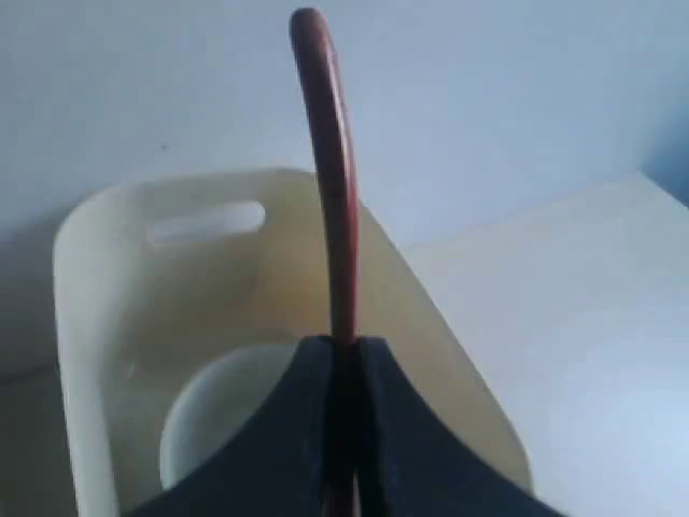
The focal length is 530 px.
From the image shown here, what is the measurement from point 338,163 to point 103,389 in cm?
32.7

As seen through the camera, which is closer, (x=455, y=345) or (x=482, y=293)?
(x=455, y=345)

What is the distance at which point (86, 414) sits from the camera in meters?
0.261

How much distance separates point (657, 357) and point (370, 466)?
0.498m

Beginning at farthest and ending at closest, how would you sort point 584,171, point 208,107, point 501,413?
point 584,171 → point 208,107 → point 501,413

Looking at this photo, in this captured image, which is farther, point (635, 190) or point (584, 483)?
point (635, 190)

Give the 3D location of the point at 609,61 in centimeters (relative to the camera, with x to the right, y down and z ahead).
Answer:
(24.9, -16.0, 49.8)

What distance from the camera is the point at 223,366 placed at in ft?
1.178

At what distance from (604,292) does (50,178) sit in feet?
1.592

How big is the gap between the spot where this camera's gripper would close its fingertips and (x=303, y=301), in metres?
0.280

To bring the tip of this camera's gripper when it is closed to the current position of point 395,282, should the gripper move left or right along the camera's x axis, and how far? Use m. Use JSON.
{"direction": "right", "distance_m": 0.030}

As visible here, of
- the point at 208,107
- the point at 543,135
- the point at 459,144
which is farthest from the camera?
the point at 543,135

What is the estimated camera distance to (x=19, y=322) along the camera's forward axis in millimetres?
331

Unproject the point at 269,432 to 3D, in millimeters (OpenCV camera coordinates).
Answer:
(-11, 29, 77)

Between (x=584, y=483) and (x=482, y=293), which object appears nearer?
(x=584, y=483)

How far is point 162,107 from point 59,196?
0.074 meters

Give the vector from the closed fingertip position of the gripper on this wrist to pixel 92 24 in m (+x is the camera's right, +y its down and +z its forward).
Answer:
(-0.116, -0.127, 0.124)

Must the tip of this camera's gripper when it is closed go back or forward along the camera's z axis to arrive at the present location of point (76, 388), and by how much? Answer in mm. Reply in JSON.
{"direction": "forward", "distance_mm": 132}

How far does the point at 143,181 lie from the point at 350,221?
0.256 metres

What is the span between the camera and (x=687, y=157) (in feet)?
2.601

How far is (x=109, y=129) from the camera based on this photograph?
0.282 m

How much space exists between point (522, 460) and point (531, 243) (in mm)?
356

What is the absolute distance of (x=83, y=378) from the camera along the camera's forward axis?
28.2 centimetres

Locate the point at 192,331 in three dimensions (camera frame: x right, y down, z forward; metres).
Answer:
(-0.113, 0.073, 0.400)

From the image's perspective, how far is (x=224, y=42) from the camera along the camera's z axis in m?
0.284

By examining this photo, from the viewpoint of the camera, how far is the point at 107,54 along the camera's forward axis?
256 mm

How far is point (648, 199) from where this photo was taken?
0.658m
